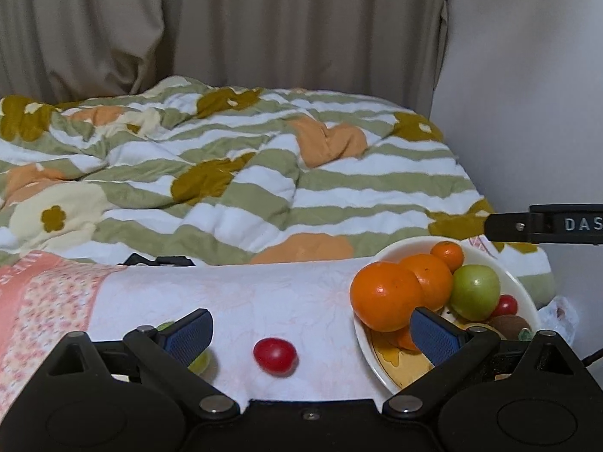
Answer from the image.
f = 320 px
Input: If this picture were projected onto a screen, which side would the green apple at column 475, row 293 be on for the audience in front: right or left?
Output: right
Input: Which direction, left or right in the image, do you nudge the small red tomato at column 275, row 355 to move it farther from the green apple?
Output: left
